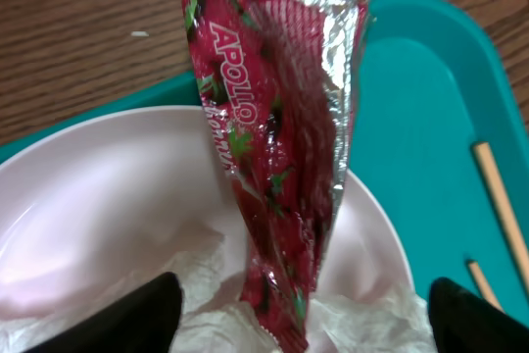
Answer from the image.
the plate at (90, 196) ahead of fingertips along the gripper's pointing direction ... 1.4 inches.
the napkin at (204, 284) left/right from fingers ... Left 1.6 inches.
the plate at (90, 196) lateral side vs the fingertips ... Left.
the wrapper at (276, 168) distance from fingertips ... 1.5 inches.
gripper advance to level with the napkin at (204, 284) ... 1.0 inches.
